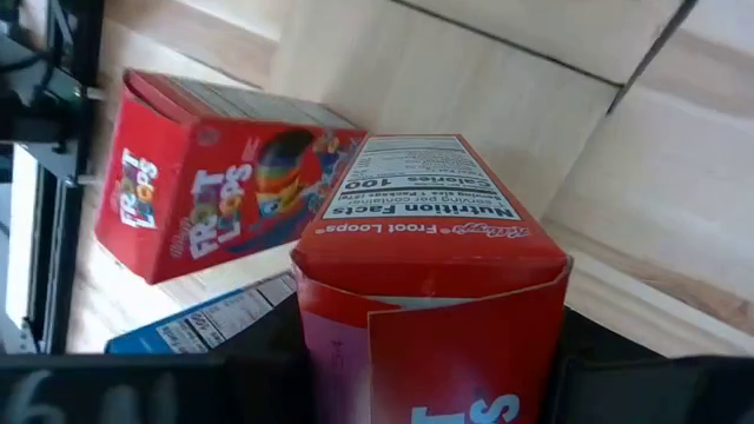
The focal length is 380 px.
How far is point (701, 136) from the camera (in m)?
0.19
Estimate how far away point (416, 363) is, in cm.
5.9
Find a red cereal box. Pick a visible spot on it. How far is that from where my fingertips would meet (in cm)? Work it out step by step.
Where the fingertips would meet: at (415, 282), depth ~ 11.0 cm
Red cereal box: at (432, 269), depth ~ 5.7 cm
Ahead = object depth - fingertip depth = 5.7 - 11.0 = -5.3 cm
Right of the fingertips ~ -0.2 cm
Down from the fingertips ~ -1.1 cm
Total distance = sqrt(ahead**2 + right**2 + down**2) = sqrt((-5.3)**2 + (-0.2)**2 + (-1.1)**2) = 5.4 cm
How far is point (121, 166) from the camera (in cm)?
13.6
